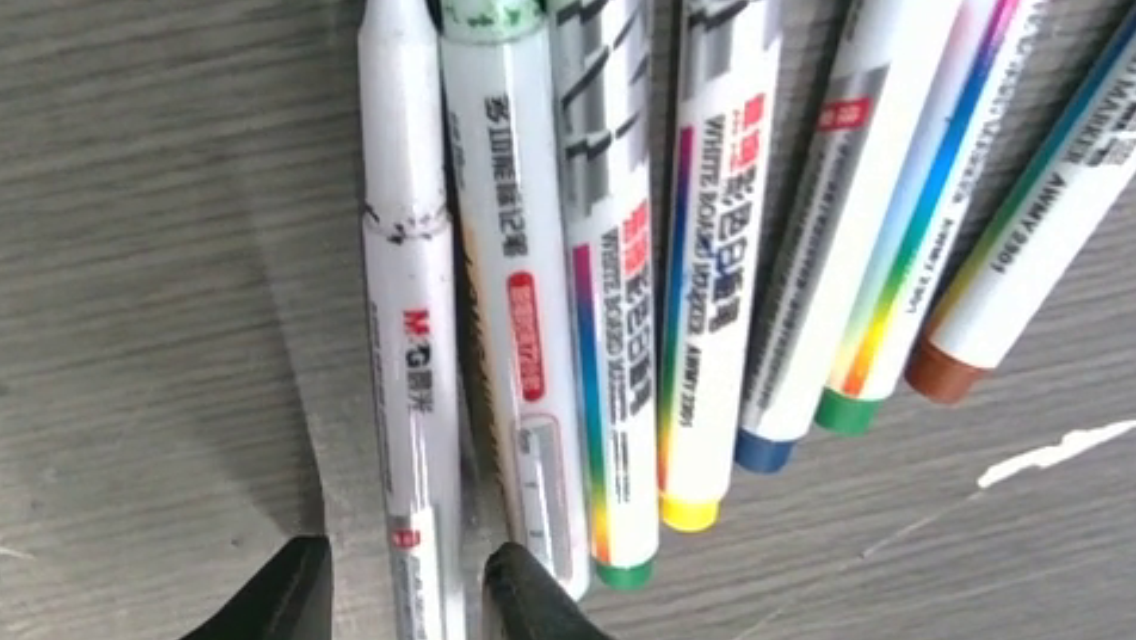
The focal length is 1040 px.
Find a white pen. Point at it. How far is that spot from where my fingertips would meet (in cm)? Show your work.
Where the fingertips would meet: at (401, 566), depth ≈ 14.9 cm
White pen: at (886, 32), depth ≈ 10.8 cm
Forward = object depth − fingertip depth = 10.8 − 14.9 = -4.1 cm
Right of the fingertips ≈ 5.2 cm
Down from the fingertips ≈ -6.1 cm
Straight-line distance = √(forward² + right² + down²) = √((-4.1)² + 5.2² + (-6.1)²) = 9.0 cm
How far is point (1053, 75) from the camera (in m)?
0.124
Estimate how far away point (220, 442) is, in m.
0.138
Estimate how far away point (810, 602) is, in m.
0.188
